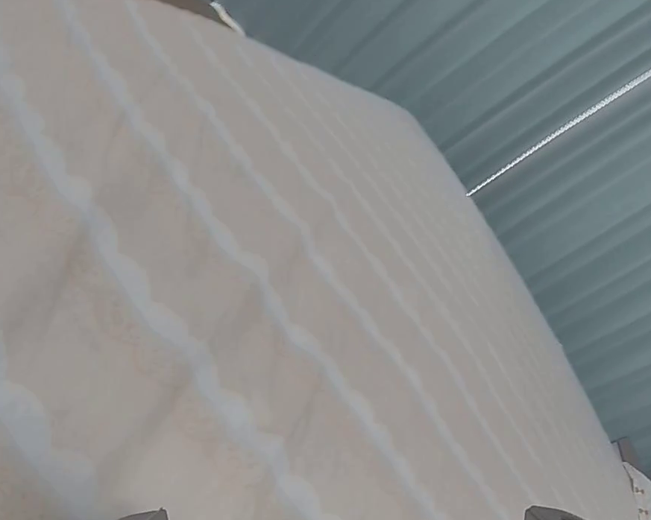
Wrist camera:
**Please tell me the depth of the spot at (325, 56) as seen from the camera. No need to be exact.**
1.7 meters.

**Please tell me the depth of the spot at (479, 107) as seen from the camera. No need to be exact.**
1.4 meters.

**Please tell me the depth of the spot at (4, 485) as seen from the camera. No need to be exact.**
0.1 meters.

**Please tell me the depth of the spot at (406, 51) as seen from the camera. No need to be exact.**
1.5 meters.

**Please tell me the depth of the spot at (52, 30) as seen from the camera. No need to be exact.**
0.2 meters.

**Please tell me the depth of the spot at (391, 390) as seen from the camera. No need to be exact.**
0.3 meters.

